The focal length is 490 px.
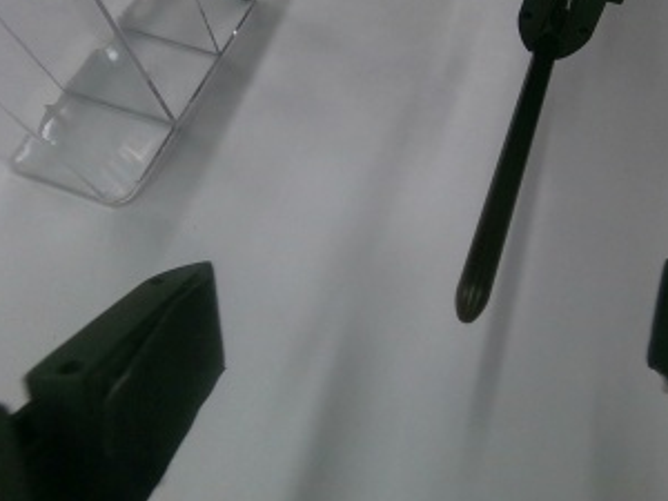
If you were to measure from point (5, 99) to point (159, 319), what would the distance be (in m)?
0.18

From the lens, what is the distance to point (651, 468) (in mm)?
149

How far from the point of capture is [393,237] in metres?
0.19

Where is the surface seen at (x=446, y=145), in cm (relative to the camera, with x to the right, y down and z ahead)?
(4.9, -4.5, 20.4)

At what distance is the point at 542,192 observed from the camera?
0.629ft

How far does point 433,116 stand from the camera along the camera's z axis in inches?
8.27

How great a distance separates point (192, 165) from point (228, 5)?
84 mm

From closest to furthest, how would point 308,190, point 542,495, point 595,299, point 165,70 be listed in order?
point 542,495 < point 595,299 < point 308,190 < point 165,70

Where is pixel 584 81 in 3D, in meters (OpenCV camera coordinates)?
(0.116, -0.078, 0.211)

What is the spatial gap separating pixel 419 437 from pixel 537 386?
4.5 centimetres

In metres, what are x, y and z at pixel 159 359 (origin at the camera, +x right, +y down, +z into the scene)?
(-0.025, 0.016, 0.074)

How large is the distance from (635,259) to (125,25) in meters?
0.25

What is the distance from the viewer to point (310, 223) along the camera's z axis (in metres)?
0.20

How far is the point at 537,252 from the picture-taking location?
0.18m

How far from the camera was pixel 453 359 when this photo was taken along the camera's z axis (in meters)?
0.17

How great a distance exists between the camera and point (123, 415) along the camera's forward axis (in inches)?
2.57

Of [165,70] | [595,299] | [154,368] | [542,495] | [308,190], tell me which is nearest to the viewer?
[154,368]

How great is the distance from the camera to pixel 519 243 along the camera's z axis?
18.4 cm

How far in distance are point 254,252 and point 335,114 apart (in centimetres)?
7.2

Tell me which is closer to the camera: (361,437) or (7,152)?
(361,437)

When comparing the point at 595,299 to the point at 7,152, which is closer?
the point at 595,299
